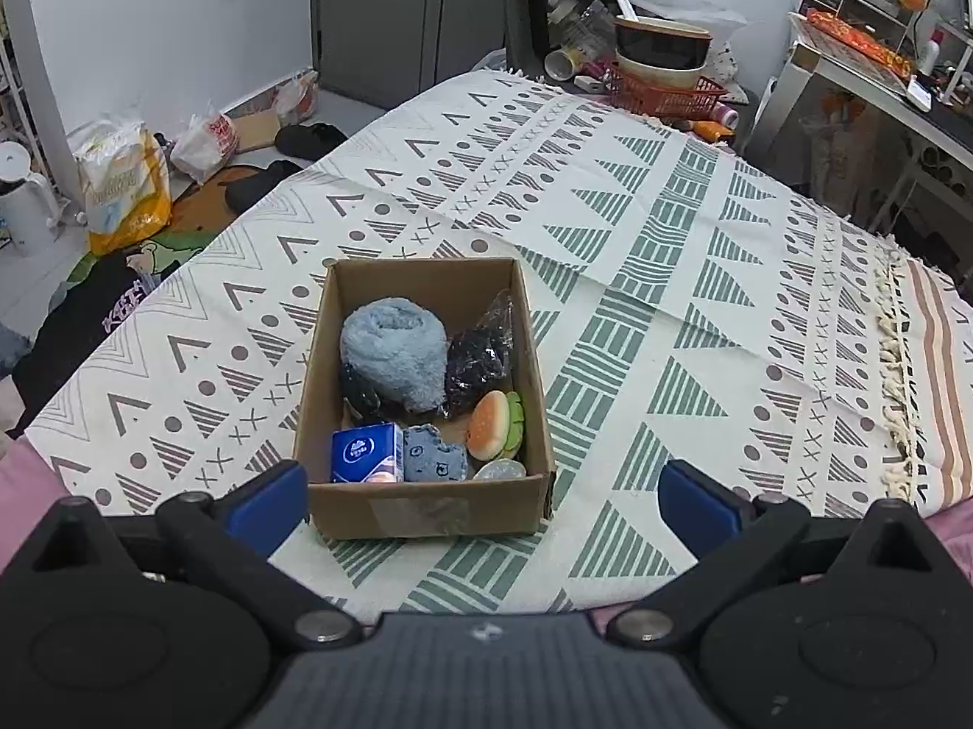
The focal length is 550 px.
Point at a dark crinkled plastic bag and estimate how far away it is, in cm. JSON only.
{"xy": [479, 360], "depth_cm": 41.4}
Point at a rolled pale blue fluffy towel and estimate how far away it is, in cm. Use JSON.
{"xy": [393, 352], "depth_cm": 39.6}
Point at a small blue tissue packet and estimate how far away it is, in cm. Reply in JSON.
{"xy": [367, 453], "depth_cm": 37.5}
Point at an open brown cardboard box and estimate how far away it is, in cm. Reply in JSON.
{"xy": [427, 510], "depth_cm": 31.9}
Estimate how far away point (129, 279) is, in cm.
92.8
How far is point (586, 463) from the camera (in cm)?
41.8
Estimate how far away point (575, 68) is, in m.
0.94
